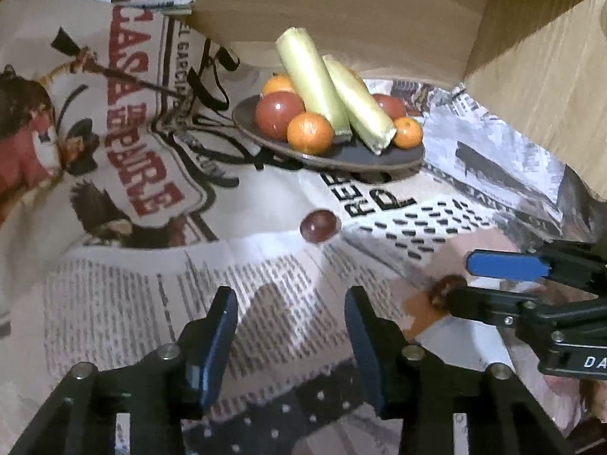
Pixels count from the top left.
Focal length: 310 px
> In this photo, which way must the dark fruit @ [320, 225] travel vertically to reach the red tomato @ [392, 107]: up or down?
up
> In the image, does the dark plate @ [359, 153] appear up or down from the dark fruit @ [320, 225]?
up
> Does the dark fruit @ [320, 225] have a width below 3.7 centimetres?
yes
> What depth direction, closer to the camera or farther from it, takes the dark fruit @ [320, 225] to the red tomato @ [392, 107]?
farther
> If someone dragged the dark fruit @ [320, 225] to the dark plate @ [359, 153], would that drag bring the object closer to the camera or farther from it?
farther
